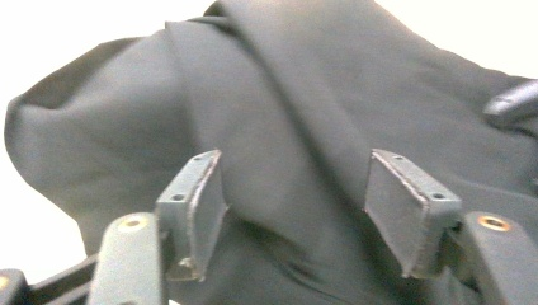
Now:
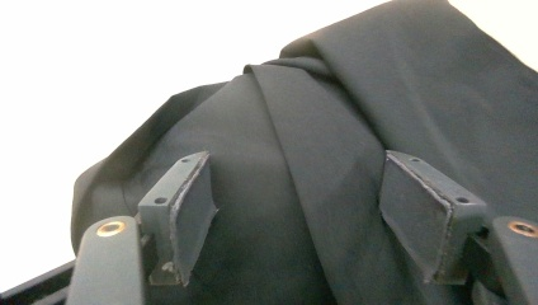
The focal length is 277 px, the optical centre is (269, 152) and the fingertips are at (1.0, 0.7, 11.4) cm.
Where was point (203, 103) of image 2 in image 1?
[125, 53]
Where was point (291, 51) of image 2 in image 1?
[213, 10]
